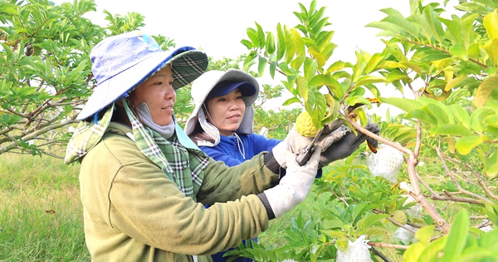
Input: How far into the scene is the black glove at (348, 145), counting from the camera? Round it.
Output: About 1.8 m.
Input: the white mesh fruit bag at (386, 162) how wide
Round it.
Output: About 0.1 m.
Input: i need the depth for the blue bucket hat
Round it.
Output: About 1.7 m.
Input: the work glove at (304, 141) how wide
Round it.
Output: About 0.1 m.
